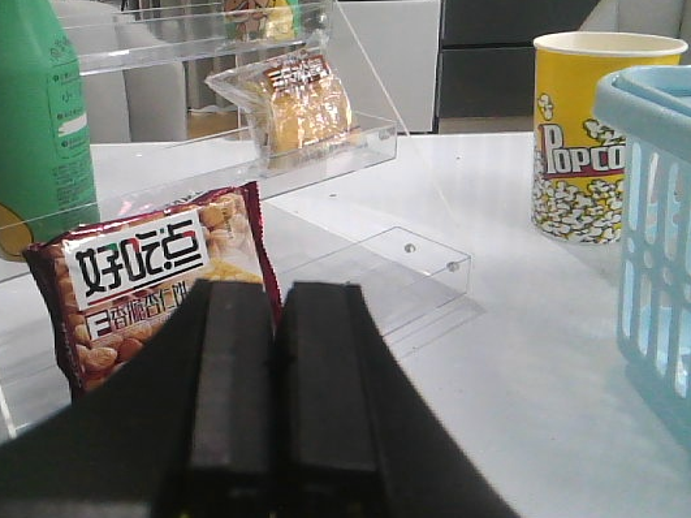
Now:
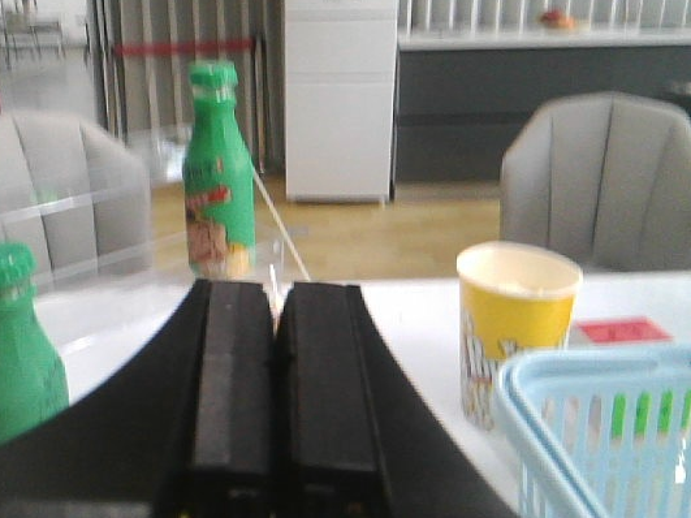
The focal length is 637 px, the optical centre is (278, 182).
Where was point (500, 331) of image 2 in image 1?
[586, 107]
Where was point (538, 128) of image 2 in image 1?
[603, 11]
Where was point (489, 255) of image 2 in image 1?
[572, 36]
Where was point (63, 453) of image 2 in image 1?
on the gripper
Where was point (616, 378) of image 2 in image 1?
out of view
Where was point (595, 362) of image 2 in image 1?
out of view
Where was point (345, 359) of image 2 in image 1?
on the gripper
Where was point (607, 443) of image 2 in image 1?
out of view
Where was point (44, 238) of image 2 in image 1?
hidden
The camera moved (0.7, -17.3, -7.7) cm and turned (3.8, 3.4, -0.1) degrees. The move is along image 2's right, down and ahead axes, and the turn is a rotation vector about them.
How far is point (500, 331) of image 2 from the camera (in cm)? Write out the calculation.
Match in image 1: (586, 107)
Lens distortion: small
Corrected for the turn = (586, 107) rotated by (-3.8, -3.4, 0.1) degrees = (539, 151)
Shift in y = 151 - 331 = -180 px
Pixels from centre = 151 - 182 = -31 px
Depth = (focal length · move down - pixels from centre · move ahead) / shift = (637 · (-17.3) - (-31) · (-7.7)) / (-180) = (-11020.1 - 238.7) / (-180) = -11258.8 / (-180) = 62.5 cm
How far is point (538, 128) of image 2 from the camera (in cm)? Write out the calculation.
Match in image 1: (603, 11)
Lens distortion: small
Corrected for the turn = (603, 11) rotated by (-3.8, -3.4, 0.1) degrees = (553, 60)
Shift in y = 60 - 128 = -68 px
Pixels from centre = 60 - 182 = -122 px
Depth = (focal length · move down - pixels from centre · move ahead) / shift = (637 · (-17.3) - (-122) · (-7.7)) / (-68) = (-11020.1 - 939.4) / (-68) = -11959.5 / (-68) = 175.9 cm
